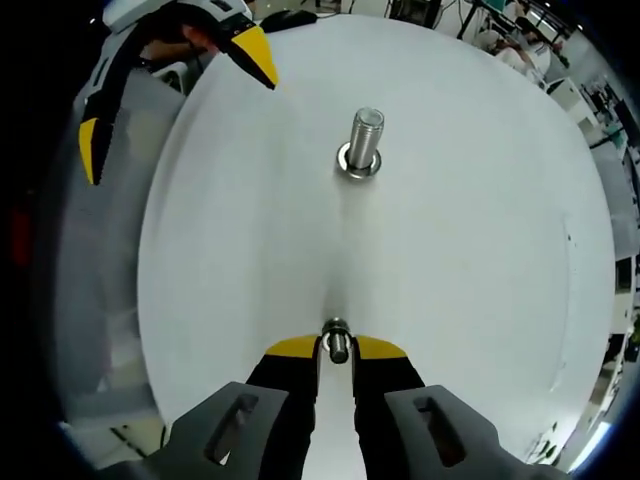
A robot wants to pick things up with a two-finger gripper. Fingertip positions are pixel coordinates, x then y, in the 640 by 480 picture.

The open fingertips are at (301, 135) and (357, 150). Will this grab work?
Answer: No

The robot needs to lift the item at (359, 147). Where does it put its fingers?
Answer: [[322, 129], [406, 158]]

